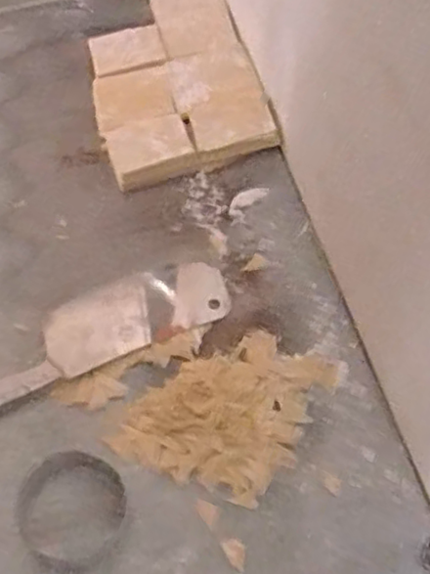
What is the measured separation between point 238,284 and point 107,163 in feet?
0.70

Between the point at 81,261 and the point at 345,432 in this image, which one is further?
the point at 81,261

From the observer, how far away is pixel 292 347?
2.066 ft

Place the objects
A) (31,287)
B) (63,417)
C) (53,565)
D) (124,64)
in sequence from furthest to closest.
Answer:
(124,64)
(31,287)
(63,417)
(53,565)

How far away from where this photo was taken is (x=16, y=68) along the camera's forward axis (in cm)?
82.1

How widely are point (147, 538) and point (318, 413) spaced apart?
17.9cm

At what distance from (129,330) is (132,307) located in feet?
0.09

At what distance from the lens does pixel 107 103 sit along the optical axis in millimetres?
774

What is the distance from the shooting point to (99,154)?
0.75 metres

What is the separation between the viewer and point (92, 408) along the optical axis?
23.67 inches

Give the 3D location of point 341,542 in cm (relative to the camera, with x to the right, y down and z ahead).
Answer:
(9.8, 19.9, 54.6)

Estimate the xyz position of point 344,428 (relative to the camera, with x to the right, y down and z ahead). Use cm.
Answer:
(11.0, 12.1, 59.1)

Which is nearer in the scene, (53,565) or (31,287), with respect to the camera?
(53,565)

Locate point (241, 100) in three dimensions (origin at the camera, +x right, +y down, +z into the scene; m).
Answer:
(0.031, -0.211, 0.745)

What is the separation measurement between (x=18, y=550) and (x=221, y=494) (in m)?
0.17

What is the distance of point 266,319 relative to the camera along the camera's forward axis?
0.64 metres

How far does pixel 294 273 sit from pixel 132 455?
0.23 m

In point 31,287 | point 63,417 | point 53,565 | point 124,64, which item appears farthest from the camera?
point 124,64

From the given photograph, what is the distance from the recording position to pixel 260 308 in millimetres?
650

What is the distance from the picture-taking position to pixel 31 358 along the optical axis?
2.029 feet

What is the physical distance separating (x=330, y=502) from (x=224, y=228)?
0.29 m

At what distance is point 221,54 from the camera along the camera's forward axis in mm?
791

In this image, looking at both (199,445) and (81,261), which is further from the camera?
(81,261)
